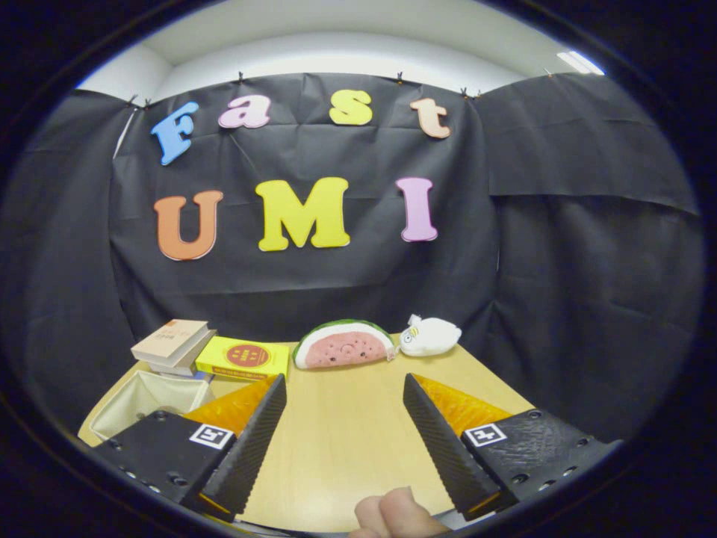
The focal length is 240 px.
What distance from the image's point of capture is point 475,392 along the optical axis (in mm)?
487

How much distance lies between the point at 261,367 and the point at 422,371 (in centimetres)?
45.6

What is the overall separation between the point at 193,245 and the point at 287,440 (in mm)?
882

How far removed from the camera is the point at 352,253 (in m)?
0.944

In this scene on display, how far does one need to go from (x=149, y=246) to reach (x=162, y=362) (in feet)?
2.151

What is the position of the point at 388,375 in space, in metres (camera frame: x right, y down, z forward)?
(0.086, 0.348, 0.622)

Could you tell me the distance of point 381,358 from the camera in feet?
2.356

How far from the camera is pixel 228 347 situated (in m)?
0.619

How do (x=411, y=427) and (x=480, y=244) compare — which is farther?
(x=480, y=244)

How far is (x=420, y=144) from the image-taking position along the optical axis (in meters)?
0.928

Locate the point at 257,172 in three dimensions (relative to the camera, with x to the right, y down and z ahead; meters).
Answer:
(-0.397, -0.439, 0.823)

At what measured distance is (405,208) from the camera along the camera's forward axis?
3.107 feet

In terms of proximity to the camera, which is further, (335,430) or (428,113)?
(428,113)

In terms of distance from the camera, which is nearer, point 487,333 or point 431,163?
point 431,163

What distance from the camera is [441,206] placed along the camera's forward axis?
966 mm

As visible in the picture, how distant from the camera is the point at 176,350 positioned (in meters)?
0.494

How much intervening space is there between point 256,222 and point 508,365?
133.9 centimetres

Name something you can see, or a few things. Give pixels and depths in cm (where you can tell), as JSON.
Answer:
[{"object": "yellow flat box", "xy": [243, 357], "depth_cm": 58.6}, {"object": "wooden table", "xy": [345, 433], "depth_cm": 38.3}, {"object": "watermelon-slice plush", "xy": [343, 344], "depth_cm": 64.8}, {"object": "white plush toy", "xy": [429, 336], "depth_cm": 68.1}, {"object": "pale fabric storage box", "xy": [147, 400]}]
